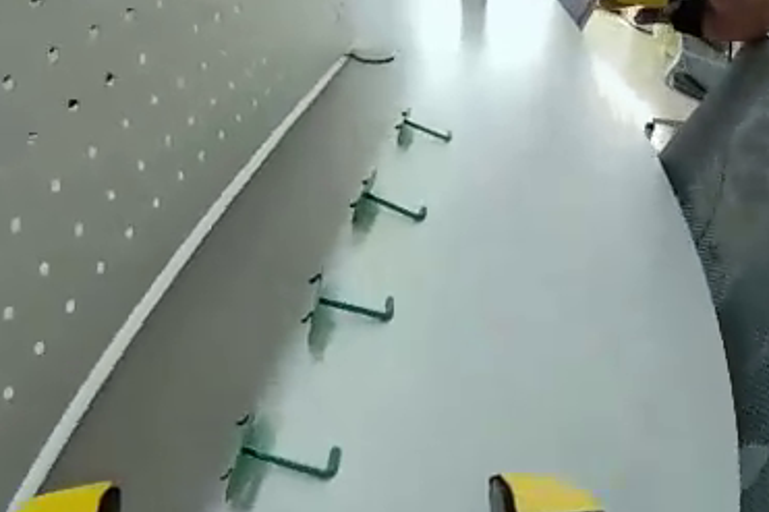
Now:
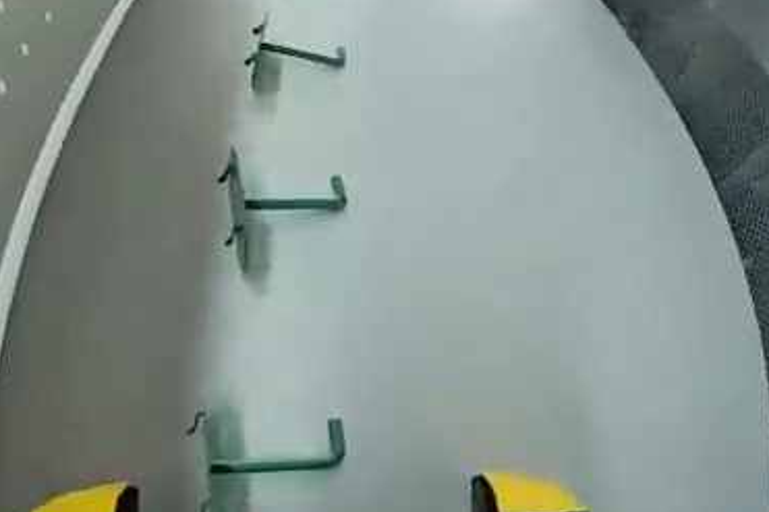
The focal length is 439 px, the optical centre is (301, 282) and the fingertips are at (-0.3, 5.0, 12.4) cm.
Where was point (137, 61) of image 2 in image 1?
[272, 186]
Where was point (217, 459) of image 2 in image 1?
[249, 445]
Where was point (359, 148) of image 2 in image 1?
[418, 281]
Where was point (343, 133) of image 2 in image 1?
[409, 269]
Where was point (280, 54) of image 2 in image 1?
[377, 204]
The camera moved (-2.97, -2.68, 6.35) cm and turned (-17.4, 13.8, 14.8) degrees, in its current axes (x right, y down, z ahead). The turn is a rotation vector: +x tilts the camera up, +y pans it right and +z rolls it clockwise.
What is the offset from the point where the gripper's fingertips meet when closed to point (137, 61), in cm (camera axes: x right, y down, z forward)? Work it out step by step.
Same point in image 1: (272, 186)
Lens distortion: too large to triangulate
Depth ~ 20.1 cm
Right of the camera ~ -8.7 cm
Down from the camera ~ -11.8 cm
Offset = (right, down, depth) - fingertips = (-8.7, -11.8, 20.1) - (-0.3, 5.0, 12.4) = (-8.4, -16.8, 7.7) cm
Would closing now pinch that exact spot? no
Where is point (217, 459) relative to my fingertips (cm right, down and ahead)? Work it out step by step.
Same point in image 1: (249, 445)
Lens distortion: small
With the camera's turn undone = (249, 445) rotated by (17.4, -13.8, -14.8) degrees = (171, 331)
Shift in y = 331 - 459 = -128 px
Pixels from centre = 331 - 282 = 49 px
Depth = (focal length * move down - pixels from centre * move ahead) / shift = (439 * (-2.68) - 49 * 6.35) / (-128) = (-1176.52 - 311.15) / (-128) = -1487.67 / (-128) = 11.6 cm
Right of the camera ~ -2.4 cm
Down from the camera ~ 5.0 cm
Offset = (right, down, depth) - fingertips = (-2.4, 5.0, 11.6) - (-0.3, 5.0, 12.4) = (-2.1, 0.0, -0.8) cm
Would closing now pinch that exact spot? maybe
